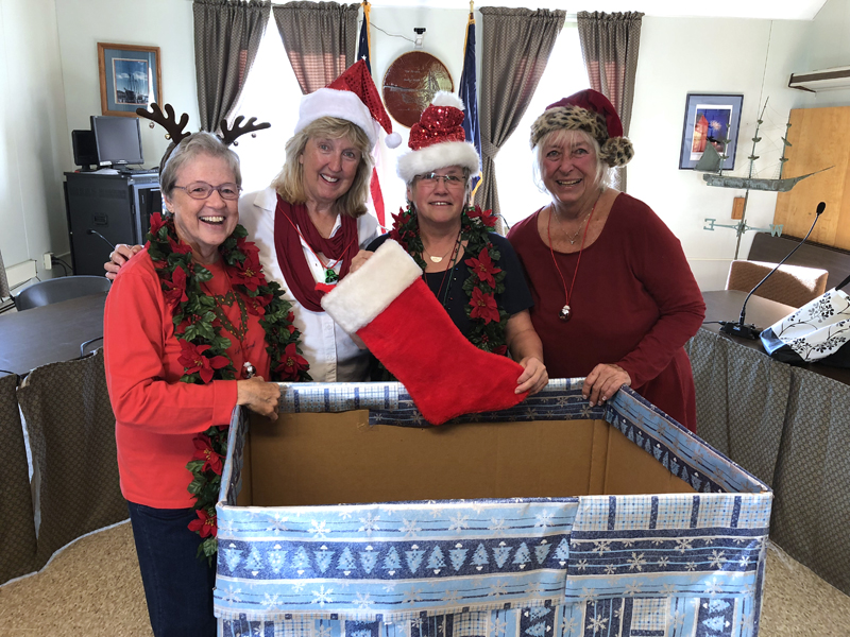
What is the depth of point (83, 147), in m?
4.754
